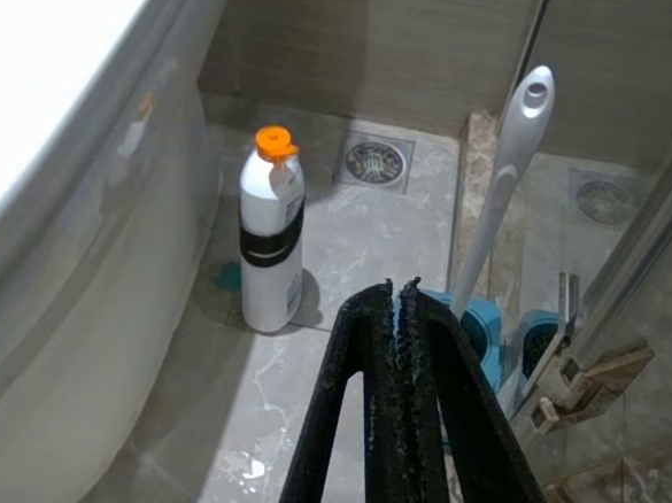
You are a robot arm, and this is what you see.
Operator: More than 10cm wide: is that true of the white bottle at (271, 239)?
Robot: no
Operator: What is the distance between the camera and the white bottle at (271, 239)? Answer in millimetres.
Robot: Depth: 652mm.
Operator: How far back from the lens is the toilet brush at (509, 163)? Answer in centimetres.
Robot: Roughly 44.7cm from the viewpoint.
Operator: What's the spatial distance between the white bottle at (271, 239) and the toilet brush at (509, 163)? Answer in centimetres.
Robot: I'd say 25.9cm.
